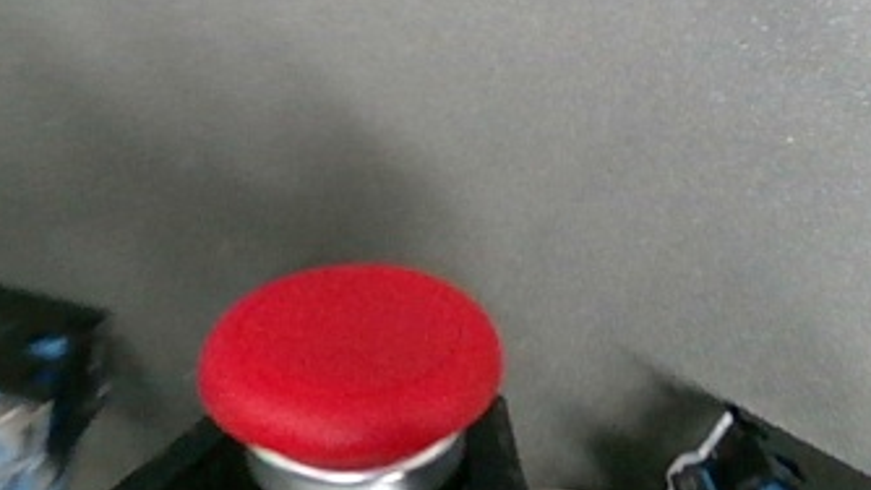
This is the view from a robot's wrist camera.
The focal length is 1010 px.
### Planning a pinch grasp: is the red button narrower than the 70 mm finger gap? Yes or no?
yes

